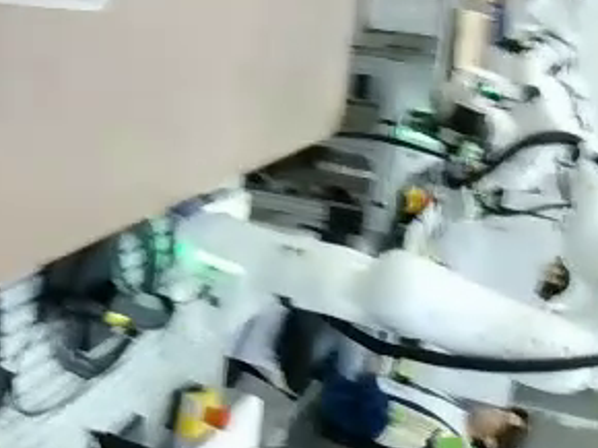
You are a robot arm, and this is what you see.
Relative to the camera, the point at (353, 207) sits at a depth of 2.88 metres.
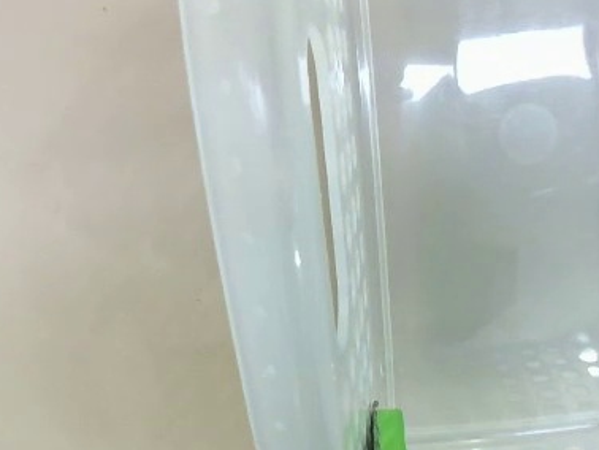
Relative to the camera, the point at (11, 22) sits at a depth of 0.17 metres.
